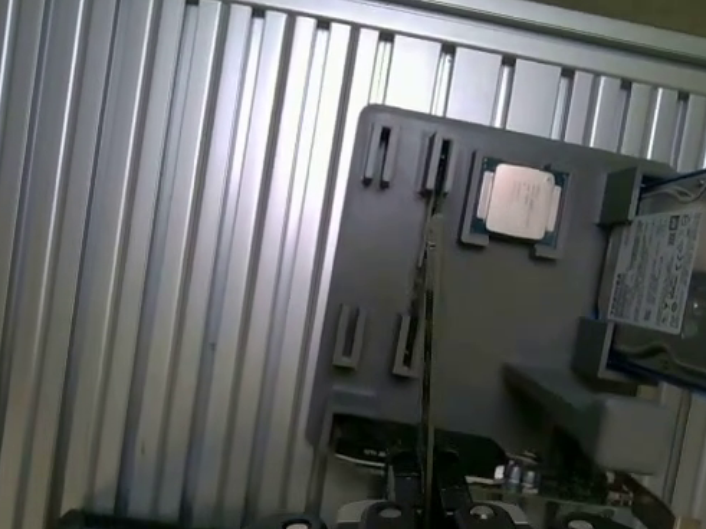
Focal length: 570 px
Prompt: If you measured straight from the drive seen at x=703, y=286 to pixel x=511, y=246 with a ruler, what would you get? Tell me briefly.
Response: Straight line: 4.8 inches.

Prompt: Which one is closer to the lens, pixel x=239, y=393 or the drive seen at x=703, y=286, in this image? Answer in a sentence.
Response: The drive seen at x=703, y=286 is the nearer one.

Prompt: In terms of distance from the camera, does pixel x=445, y=469 exceed pixel x=239, y=424?
Response: no

